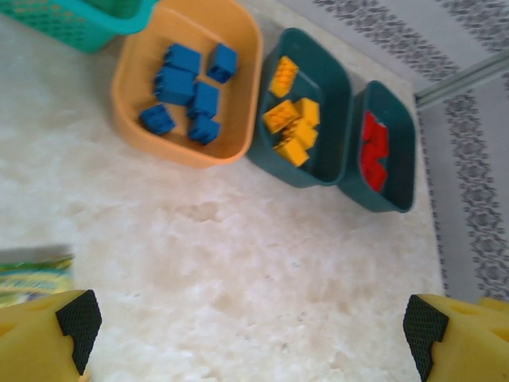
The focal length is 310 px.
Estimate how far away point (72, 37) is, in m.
0.327
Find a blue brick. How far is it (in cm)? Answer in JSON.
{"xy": [180, 57], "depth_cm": 39.3}
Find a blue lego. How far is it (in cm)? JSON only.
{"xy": [221, 71], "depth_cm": 43.7}
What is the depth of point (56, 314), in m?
0.075
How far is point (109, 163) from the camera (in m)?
0.350
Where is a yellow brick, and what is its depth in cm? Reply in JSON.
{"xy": [287, 71], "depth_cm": 51.5}
